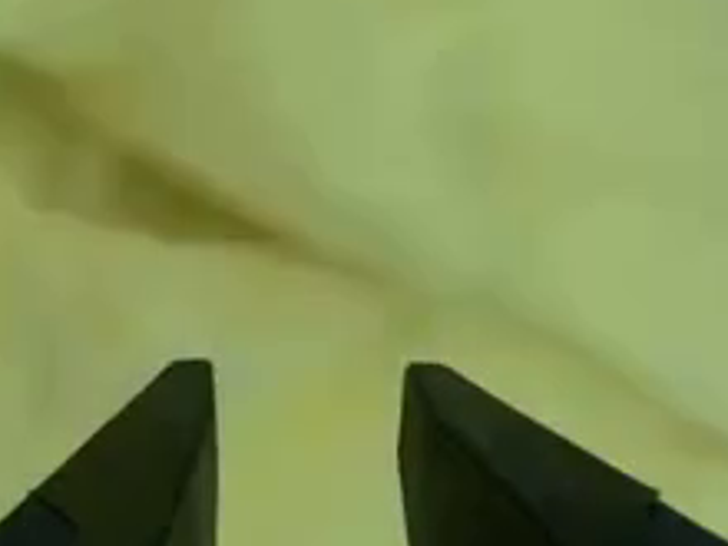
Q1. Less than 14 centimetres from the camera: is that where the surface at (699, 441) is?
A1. no

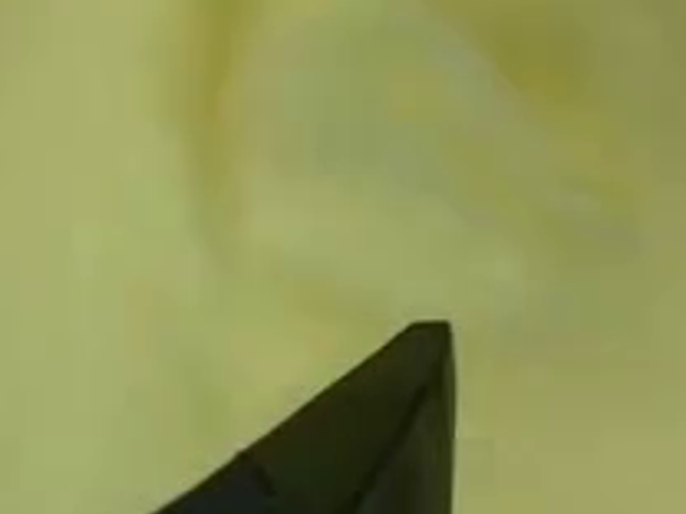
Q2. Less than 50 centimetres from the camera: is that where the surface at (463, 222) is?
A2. yes

